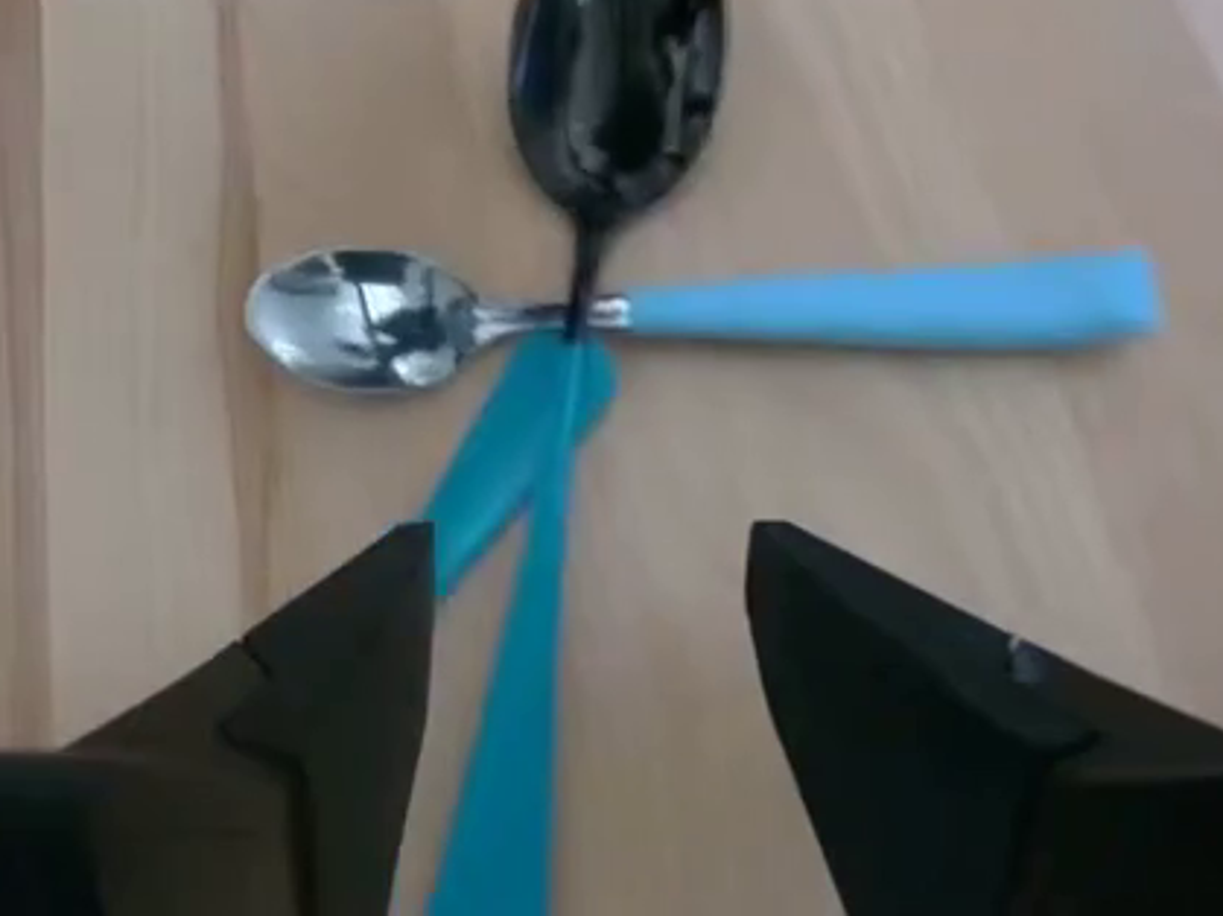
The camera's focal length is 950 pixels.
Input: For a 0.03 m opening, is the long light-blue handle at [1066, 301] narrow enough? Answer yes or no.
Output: Yes.
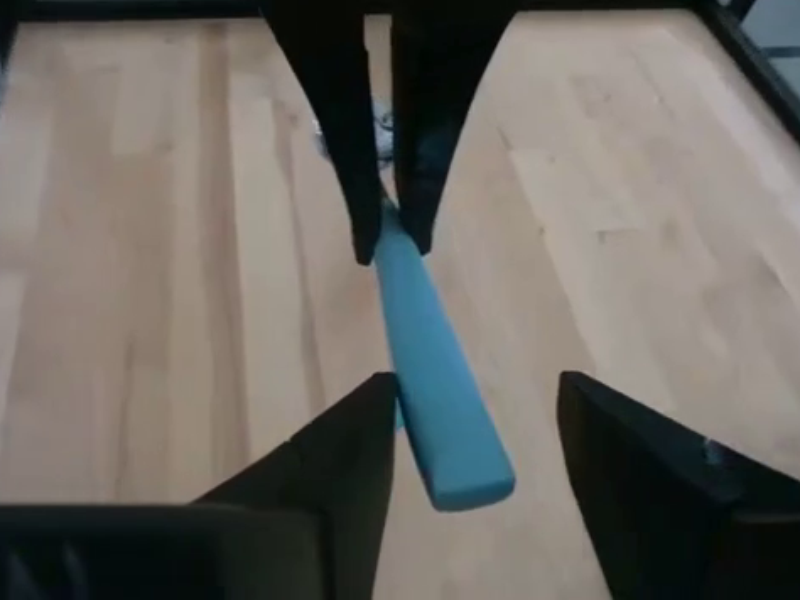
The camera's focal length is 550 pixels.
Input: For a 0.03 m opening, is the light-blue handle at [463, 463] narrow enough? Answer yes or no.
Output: Yes.
